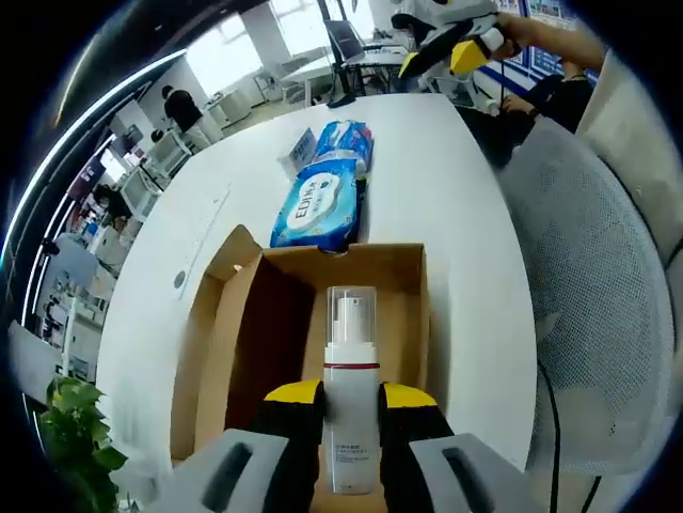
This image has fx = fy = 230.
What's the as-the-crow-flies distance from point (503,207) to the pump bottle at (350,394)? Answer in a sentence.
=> The real-world distance between point (503,207) and the pump bottle at (350,394) is approximately 0.333 metres.
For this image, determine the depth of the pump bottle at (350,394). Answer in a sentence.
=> Seen from the camera, the pump bottle at (350,394) lies at a depth of 0.095 metres.
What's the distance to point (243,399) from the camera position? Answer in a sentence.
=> The z-distance from the camera to point (243,399) is 0.166 metres.
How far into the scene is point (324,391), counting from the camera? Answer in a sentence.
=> The distance between the lens and point (324,391) is 0.099 metres.
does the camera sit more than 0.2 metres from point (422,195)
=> Yes
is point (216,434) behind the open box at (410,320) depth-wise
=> No
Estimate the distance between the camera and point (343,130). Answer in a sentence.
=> From the look of it, point (343,130) is 0.349 metres from the camera.
